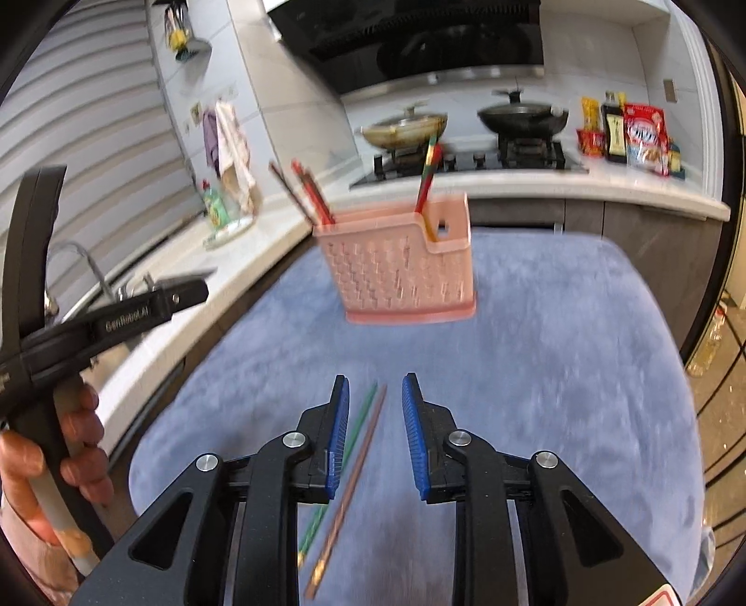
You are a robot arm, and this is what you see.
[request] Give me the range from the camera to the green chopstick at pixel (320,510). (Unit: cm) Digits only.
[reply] 21.0
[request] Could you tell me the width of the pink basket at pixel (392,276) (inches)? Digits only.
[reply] 6.9
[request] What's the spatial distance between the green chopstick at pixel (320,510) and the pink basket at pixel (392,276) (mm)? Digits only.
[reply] 266
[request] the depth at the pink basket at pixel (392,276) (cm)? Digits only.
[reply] 34.5
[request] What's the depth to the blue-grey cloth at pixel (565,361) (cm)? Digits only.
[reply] 26.4
